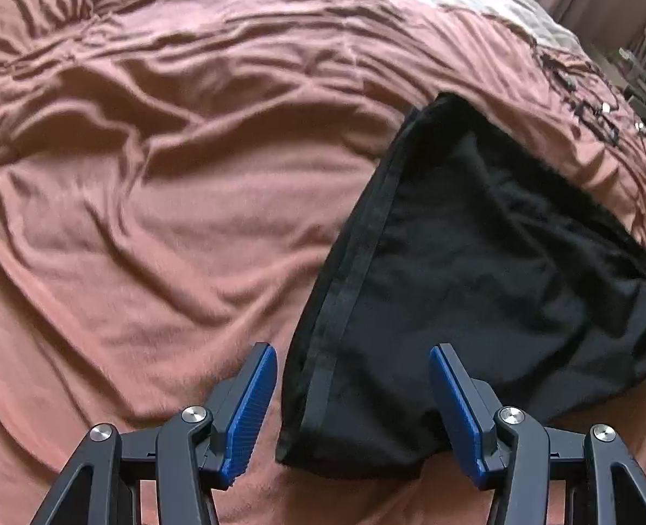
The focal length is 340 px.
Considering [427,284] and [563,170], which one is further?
[563,170]

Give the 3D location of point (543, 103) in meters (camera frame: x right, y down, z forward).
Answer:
(0.293, -0.217, 0.341)

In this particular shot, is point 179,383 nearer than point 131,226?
Yes

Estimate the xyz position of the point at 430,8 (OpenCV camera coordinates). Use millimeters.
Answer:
(179, -451, 442)

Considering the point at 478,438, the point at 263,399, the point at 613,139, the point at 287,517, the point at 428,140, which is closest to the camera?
the point at 478,438

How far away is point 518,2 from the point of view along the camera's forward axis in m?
0.653

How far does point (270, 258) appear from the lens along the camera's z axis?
0.211 metres

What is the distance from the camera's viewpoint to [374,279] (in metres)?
0.203

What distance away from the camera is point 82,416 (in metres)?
0.146

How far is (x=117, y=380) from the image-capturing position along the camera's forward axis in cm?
15.9

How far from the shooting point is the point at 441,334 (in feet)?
0.618

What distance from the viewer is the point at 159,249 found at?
20.1 centimetres

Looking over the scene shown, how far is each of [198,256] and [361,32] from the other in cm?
34.5

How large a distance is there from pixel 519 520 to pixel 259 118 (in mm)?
282

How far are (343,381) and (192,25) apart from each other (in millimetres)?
417

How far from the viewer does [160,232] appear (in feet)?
0.679

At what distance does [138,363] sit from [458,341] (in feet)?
0.633

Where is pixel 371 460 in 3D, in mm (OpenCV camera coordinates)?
(22, 97, 142)

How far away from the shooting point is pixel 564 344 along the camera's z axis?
182 mm

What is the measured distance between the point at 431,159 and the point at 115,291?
0.827 ft

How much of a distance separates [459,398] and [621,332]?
0.225 metres

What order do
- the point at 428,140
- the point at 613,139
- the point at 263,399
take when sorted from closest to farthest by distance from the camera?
1. the point at 263,399
2. the point at 428,140
3. the point at 613,139

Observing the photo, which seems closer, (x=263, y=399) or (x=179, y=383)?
(x=263, y=399)
